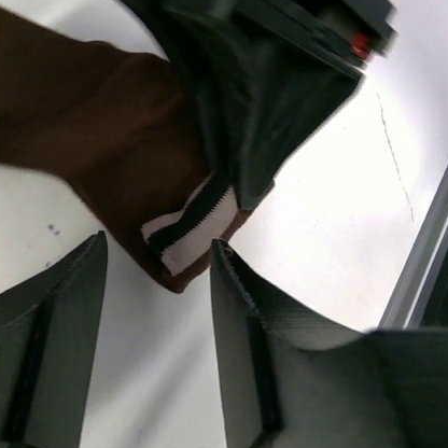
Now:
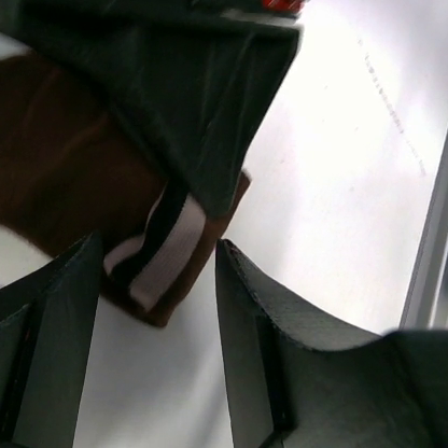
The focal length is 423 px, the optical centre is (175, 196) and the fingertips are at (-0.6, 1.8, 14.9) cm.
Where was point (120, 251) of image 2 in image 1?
[158, 222]
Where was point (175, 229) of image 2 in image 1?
[212, 212]
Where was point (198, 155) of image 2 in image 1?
[255, 155]
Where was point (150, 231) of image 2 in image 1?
[189, 209]
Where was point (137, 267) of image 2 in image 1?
[171, 238]
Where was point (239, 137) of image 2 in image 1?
[284, 148]
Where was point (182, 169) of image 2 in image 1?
[242, 163]
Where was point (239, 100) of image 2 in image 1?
[295, 118]
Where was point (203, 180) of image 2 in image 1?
[248, 176]
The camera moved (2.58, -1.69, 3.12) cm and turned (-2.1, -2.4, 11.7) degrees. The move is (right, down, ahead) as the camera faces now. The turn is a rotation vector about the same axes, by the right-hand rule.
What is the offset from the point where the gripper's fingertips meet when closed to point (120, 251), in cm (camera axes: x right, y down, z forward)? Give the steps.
Match in image 1: (158, 222)
Lens distortion: small
With the camera's turn undone = (158, 222) rotated by (2.1, 2.4, -11.7) degrees = (180, 208)
Shift in x = 180 − 120 = 60 px
Pixels from centre = 180 − 175 = 5 px
Depth = (focal length × move right − pixels from centre × move ahead) ÷ shift = (423 × 2.58 − 5 × 3.12) ÷ 60 = (1091.34 − 15.6) ÷ 60 = 1075.74 ÷ 60 = 17.9 cm
Right of the camera = (x − centre x) × depth ÷ focal length = (120 − 175) × 17.9 ÷ 423 = -2.3 cm
Down from the camera = (y − centre y) × depth ÷ focal length = (251 − 196) × 17.9 ÷ 423 = 2.3 cm
Offset = (right, down, depth) − fingertips = (-2.3, 2.3, 17.9) − (-0.6, 1.8, 14.9) = (-1.7, 0.5, 3.0) cm
Between the fingers? no
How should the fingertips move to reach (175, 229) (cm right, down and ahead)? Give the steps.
Match in image 1: (212, 212)
Lens distortion: small
With the camera's turn undone = (212, 212) rotated by (2.1, 2.4, -11.7) degrees = (231, 187)
Shift in x = 231 − 175 = 56 px
Pixels from centre = 231 − 175 = 56 px
Depth = (focal length × move right − pixels from centre × move ahead) ÷ shift = (423 × 2.58 − 56 × 3.12) ÷ 56 = (1091.34 − 174.72) ÷ 56 = 916.62 ÷ 56 = 16.4 cm
Right of the camera = (x − centre x) × depth ÷ focal length = (175 − 175) × 16.4 ÷ 423 = 0.0 cm
Down from the camera = (y − centre y) × depth ÷ focal length = (229 − 196) × 16.4 ÷ 423 = 1.3 cm
Offset = (right, down, depth) − fingertips = (0.0, 1.3, 16.4) − (-0.6, 1.8, 14.9) = (0.6, -0.5, 1.5) cm
Between the fingers? maybe
